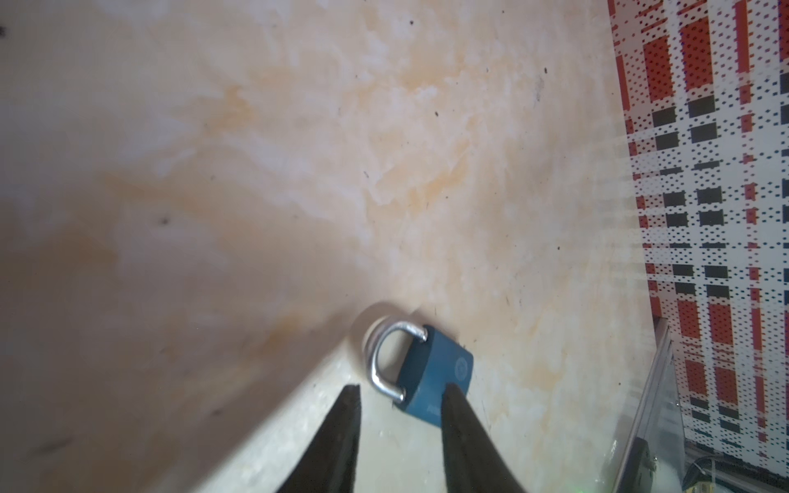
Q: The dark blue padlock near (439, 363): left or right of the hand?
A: Right
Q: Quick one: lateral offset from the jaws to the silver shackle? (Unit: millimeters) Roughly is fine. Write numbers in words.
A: Two millimetres left
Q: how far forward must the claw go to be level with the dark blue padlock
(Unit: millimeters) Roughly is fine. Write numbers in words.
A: Thirty-one millimetres
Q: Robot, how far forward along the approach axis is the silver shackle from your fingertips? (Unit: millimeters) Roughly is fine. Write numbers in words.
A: Thirty-seven millimetres
